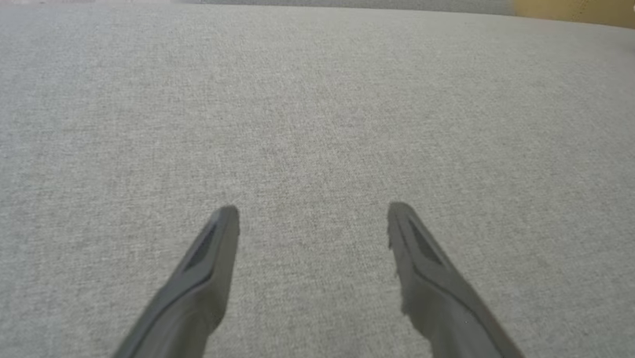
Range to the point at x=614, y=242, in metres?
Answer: 0.18 metres.
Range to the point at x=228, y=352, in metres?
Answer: 0.12 metres.
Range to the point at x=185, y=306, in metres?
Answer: 0.07 metres.
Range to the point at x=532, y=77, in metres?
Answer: 0.29 metres.
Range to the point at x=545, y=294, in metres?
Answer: 0.16 metres.
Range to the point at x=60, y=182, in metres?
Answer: 0.16 metres.
